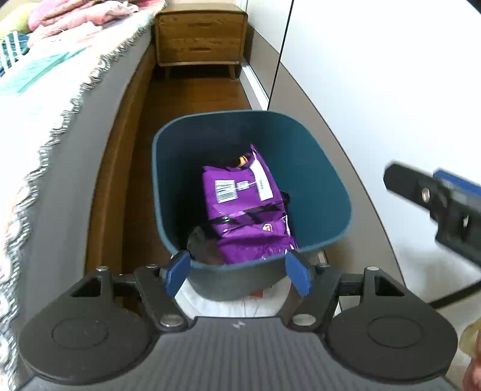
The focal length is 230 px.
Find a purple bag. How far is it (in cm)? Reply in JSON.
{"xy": [246, 210], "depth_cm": 33.8}
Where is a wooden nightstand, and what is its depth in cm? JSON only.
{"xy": [207, 33], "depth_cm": 94.0}
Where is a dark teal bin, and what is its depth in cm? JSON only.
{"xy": [189, 143], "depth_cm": 32.1}
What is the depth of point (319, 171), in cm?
30.7
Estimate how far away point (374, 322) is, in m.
0.05
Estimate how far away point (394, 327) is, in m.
0.05
